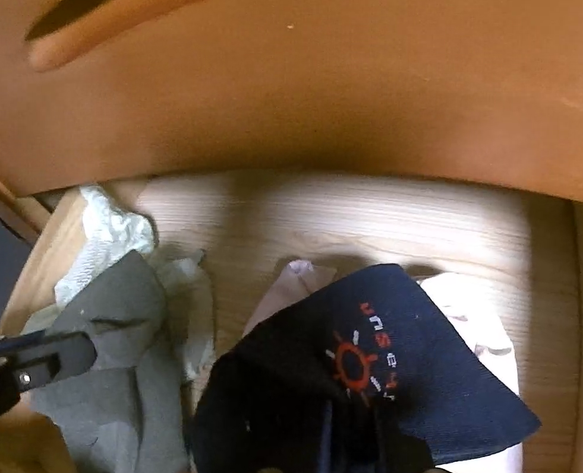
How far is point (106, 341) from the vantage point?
15.7 cm

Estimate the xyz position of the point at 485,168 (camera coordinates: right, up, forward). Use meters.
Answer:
(0.054, 0.022, 0.093)

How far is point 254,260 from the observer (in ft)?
0.76

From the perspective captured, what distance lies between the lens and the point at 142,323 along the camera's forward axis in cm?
16.9

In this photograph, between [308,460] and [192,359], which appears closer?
[308,460]

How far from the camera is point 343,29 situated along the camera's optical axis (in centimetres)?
7.6

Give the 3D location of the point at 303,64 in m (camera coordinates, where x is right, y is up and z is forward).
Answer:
(0.002, 0.045, 0.088)

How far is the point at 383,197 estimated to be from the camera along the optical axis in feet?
0.76

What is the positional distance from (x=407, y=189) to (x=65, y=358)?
220mm

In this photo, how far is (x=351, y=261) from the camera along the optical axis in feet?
0.69

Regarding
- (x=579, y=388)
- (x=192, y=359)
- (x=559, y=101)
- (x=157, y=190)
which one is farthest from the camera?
(x=157, y=190)

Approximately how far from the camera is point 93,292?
0.17 m

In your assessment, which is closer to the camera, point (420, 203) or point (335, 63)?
point (335, 63)

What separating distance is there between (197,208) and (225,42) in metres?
0.20

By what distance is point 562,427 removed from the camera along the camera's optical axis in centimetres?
11.8

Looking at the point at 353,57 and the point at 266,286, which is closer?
the point at 353,57

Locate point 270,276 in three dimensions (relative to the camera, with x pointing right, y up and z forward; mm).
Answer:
(-13, -24, 220)

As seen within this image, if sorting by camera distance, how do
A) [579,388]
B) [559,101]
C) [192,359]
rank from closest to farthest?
[559,101]
[579,388]
[192,359]

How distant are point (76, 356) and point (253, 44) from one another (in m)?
0.15

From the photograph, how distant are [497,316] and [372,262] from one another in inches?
3.01

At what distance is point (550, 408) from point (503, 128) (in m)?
0.14

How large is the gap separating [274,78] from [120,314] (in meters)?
0.13

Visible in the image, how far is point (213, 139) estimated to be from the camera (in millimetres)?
123
